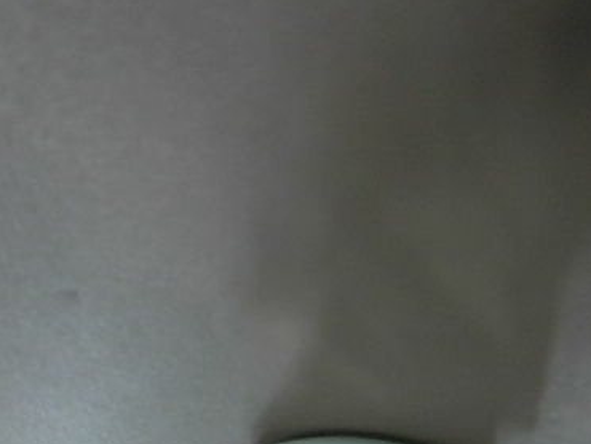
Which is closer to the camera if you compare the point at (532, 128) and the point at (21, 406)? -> The point at (532, 128)
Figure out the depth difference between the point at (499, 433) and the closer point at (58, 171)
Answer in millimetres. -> Roughly 40 mm
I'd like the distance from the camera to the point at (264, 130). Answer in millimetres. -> Roughly 82 mm
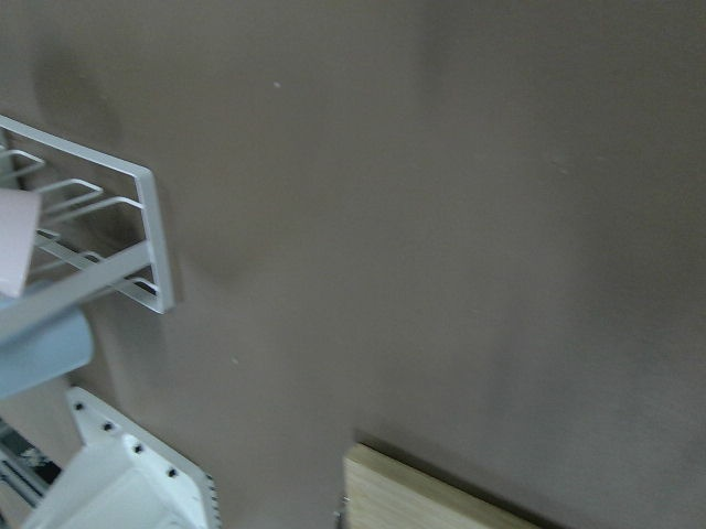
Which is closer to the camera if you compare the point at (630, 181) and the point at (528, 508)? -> The point at (630, 181)
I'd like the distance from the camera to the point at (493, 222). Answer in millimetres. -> Roughly 247 mm
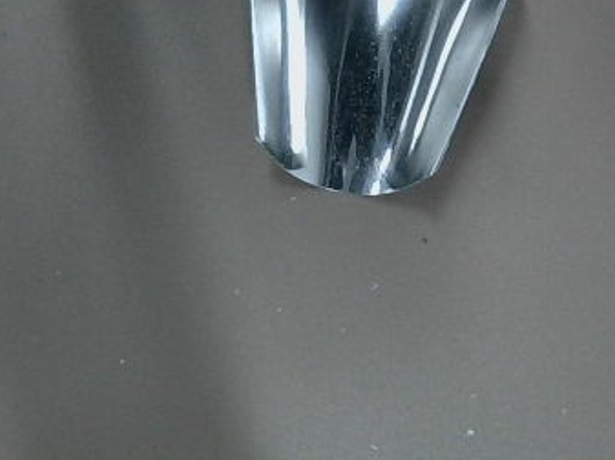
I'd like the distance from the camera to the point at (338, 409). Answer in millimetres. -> Roughly 337 mm
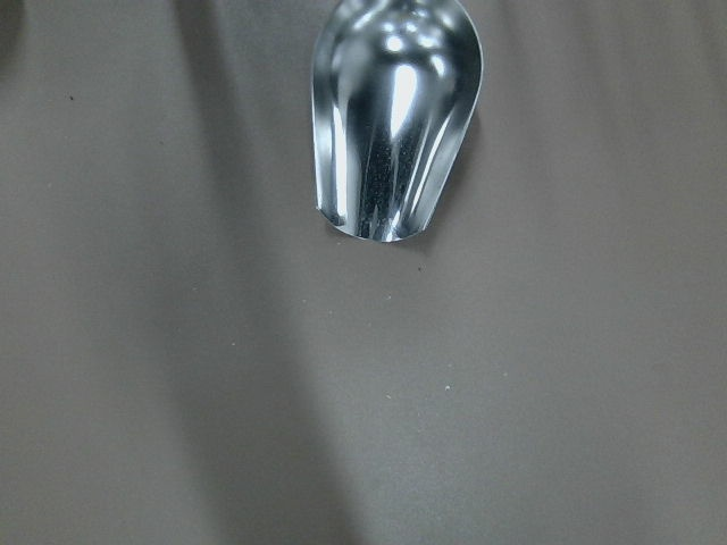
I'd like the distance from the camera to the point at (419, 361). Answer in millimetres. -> Roughly 342 mm
